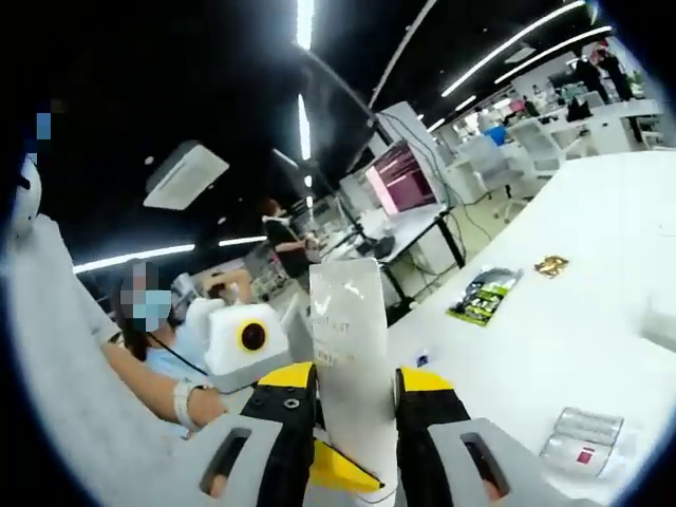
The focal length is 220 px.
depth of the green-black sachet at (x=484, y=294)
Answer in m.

roughly 0.38 metres

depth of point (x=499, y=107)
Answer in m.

roughly 3.32 metres

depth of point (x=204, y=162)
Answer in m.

roughly 1.87 metres

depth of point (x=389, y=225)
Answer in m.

roughly 0.77 metres

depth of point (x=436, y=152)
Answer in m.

roughly 3.40 metres

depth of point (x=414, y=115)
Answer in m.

roughly 3.77 metres

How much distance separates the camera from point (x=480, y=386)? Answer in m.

roughly 0.23 metres

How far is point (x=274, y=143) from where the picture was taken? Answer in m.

roughly 2.87 metres

